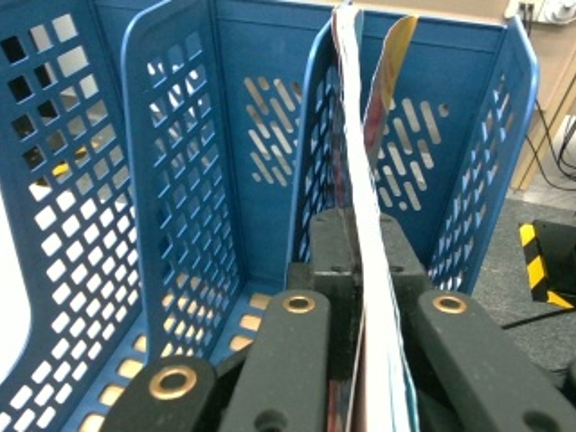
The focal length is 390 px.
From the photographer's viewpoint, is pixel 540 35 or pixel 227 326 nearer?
pixel 227 326

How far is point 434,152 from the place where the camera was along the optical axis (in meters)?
0.246

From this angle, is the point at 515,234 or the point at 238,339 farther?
the point at 515,234

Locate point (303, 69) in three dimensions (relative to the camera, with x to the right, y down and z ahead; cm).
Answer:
(1.0, -8.9, 23.7)

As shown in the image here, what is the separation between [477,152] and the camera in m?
0.201

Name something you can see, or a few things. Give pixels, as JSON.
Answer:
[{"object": "magazine", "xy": [366, 180]}]

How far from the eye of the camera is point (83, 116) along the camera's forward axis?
0.866 feet

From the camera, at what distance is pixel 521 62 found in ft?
0.497

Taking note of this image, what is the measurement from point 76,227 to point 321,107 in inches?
7.81

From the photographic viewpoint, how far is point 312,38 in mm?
224

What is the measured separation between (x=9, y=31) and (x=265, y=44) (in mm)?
130

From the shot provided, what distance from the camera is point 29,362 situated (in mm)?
266

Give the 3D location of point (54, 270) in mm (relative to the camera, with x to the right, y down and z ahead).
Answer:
(-158, 37, 276)

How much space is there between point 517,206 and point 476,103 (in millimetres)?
1457

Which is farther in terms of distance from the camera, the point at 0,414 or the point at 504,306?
the point at 504,306

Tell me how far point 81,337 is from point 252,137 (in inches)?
7.78

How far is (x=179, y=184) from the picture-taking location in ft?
0.778

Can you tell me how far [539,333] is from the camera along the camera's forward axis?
103.3 centimetres
